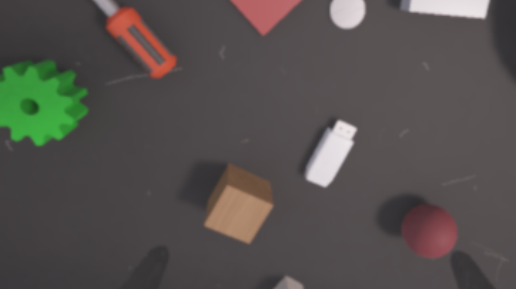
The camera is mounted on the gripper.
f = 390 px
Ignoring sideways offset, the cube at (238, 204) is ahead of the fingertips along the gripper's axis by 5 inches.
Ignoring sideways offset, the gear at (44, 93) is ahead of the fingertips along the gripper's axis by 5 inches.
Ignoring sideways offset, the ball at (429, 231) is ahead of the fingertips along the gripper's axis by 5 inches.
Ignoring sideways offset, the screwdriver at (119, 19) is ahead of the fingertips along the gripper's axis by 6 inches.
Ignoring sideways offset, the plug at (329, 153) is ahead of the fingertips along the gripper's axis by 6 inches.
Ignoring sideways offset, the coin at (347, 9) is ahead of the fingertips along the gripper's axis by 7 inches.
